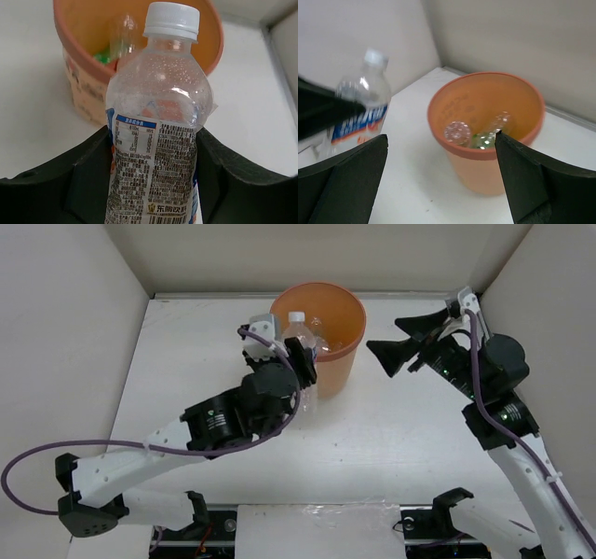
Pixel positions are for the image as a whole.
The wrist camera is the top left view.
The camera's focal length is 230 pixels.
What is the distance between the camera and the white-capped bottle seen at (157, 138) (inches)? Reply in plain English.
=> The white-capped bottle seen at (157, 138) has a depth from the camera of 4.4 in.
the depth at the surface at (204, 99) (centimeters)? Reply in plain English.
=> From the lens, the surface at (204, 99) is about 12.1 cm away.
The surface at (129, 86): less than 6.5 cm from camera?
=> nope
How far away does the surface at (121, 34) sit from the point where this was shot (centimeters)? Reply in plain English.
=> Relative to the camera, the surface at (121, 34) sits at a depth of 43.5 cm.
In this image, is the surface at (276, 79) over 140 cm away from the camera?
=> nope
